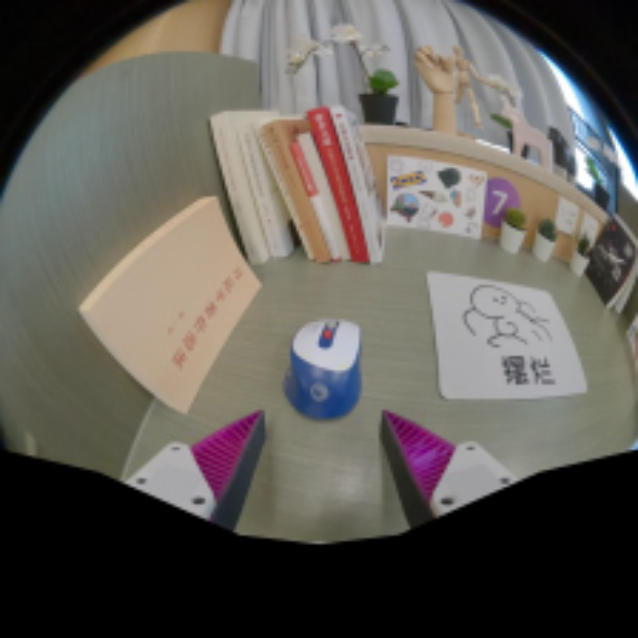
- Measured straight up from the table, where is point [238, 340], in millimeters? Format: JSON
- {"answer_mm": 0}
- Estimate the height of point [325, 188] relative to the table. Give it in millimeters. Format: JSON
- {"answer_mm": 121}
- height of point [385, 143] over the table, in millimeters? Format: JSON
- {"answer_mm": 172}
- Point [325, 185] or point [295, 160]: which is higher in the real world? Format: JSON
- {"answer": "point [295, 160]"}
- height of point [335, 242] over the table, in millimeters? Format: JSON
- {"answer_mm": 35}
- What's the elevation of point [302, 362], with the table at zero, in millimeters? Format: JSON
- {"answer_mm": 39}
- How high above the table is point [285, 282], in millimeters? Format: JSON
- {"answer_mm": 0}
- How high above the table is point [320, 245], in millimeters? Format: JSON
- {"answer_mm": 32}
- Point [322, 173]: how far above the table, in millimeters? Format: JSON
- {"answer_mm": 143}
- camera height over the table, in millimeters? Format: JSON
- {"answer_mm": 213}
